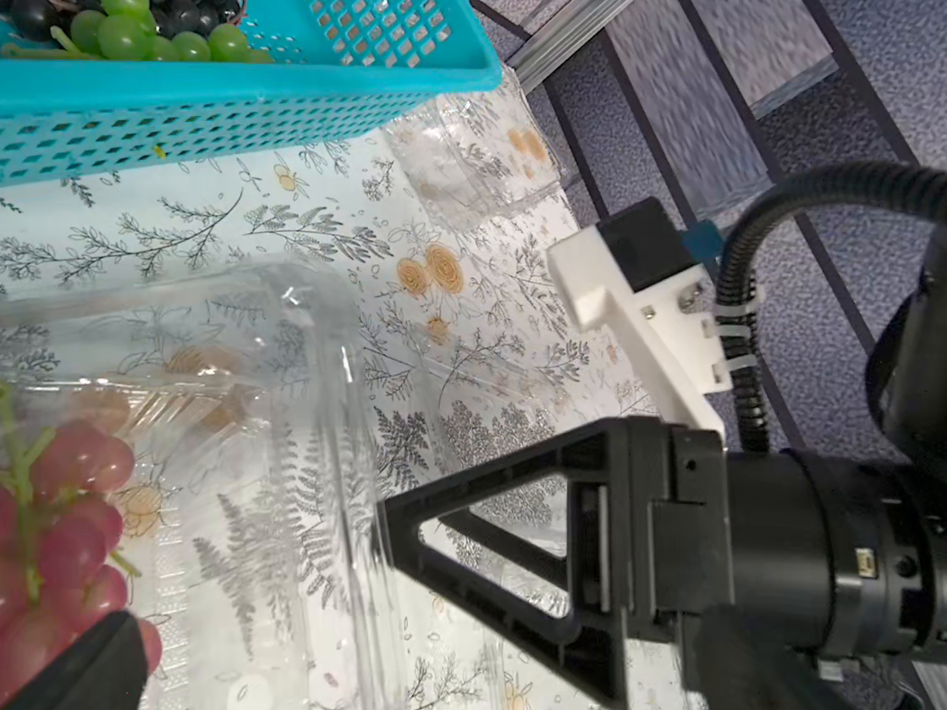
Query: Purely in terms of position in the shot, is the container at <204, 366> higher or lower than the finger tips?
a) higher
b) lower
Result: a) higher
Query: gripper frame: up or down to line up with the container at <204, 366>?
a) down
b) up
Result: a) down
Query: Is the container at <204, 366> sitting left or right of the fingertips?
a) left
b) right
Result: a) left
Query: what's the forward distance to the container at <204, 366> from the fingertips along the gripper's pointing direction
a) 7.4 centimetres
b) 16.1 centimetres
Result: b) 16.1 centimetres
